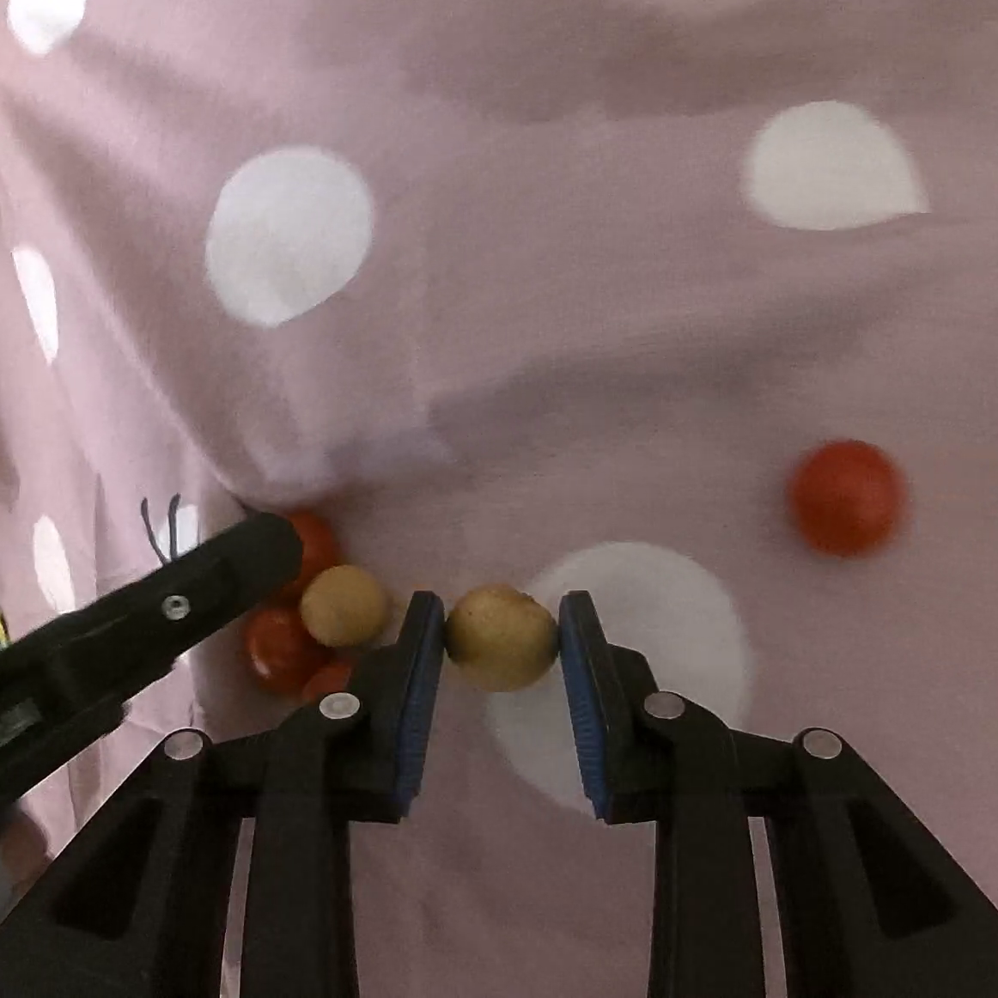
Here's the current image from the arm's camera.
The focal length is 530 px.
Compared with the pink dotted cloth @ x=496, y=224, is the red tomato @ x=844, y=491 on the right or the left in the picture? Format: JSON
Answer: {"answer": "right"}
In camera terms, the target is the small tan round fruit @ x=501, y=639: what left/right, up/down and forward/back move should the pink dotted cloth @ x=496, y=224 make to get there? Give it in inches. Count right and up and forward as positive. Format: JSON
Answer: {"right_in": 0.1, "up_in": -4.5, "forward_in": -2.0}
if the fingers only open to 2 inches, is the small tan round fruit @ x=501, y=639 too wide for them? Format: JSON
Answer: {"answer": false}
Along the camera's depth axis, is the red tomato @ x=844, y=491 farther or closer than the pink dotted cloth @ x=496, y=224? Format: JSON
Answer: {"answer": "closer"}
To get to the red tomato @ x=844, y=491, does the pink dotted cloth @ x=496, y=224 need to travel up or down in the frame? Format: JSON
Answer: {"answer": "down"}
